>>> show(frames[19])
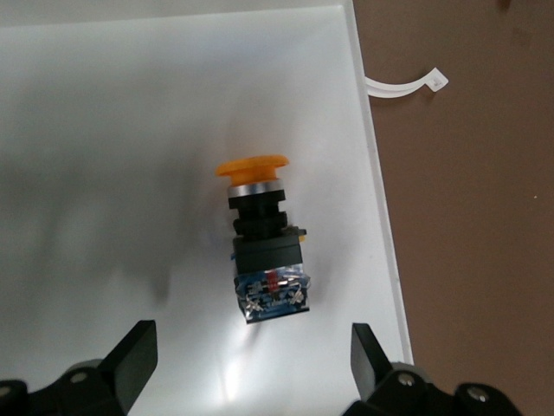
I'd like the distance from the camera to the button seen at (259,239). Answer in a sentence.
The camera is 16.6 cm from the button seen at (259,239).
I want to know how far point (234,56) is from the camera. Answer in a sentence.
Its depth is about 19.8 cm.
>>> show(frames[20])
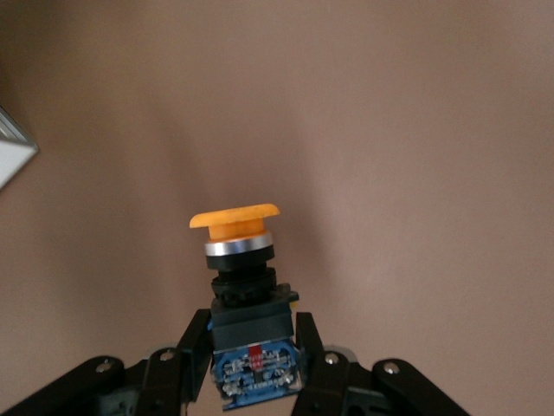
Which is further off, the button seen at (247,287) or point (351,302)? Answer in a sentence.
Point (351,302) is further away.
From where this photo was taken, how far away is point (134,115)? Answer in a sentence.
It's 34.8 cm away.
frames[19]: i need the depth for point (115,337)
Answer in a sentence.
It's roughly 17.9 cm from the lens.
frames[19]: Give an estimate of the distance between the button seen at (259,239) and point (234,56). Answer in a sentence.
That's roughly 11.1 cm.
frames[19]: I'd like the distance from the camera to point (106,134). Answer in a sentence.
I'd estimate 18.5 cm.
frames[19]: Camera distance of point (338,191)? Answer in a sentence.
Point (338,191) sits about 20.2 cm away.
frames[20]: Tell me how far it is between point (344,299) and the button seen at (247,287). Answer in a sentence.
It's about 21.3 cm.
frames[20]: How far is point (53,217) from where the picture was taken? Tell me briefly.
Depth: 35.6 cm.
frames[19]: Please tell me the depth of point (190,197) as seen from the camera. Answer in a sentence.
It's roughly 19.0 cm from the lens.
